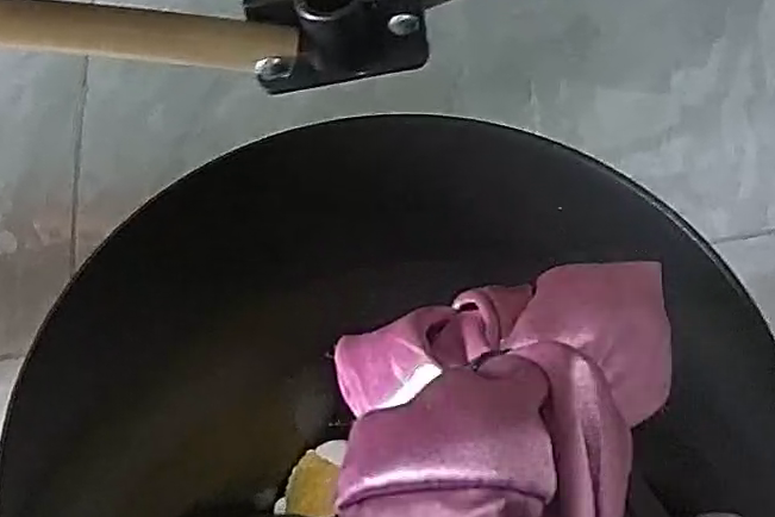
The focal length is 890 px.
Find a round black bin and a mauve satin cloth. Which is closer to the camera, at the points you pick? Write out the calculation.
Round black bin: pixel (175, 385), depth ≈ 29.7 cm
Mauve satin cloth: pixel (486, 471), depth ≈ 11.5 cm
Compare the depths: 11.5 < 29.7
Closer to the camera: mauve satin cloth
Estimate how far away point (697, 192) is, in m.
0.606
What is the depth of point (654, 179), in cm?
60.8
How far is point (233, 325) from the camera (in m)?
0.312
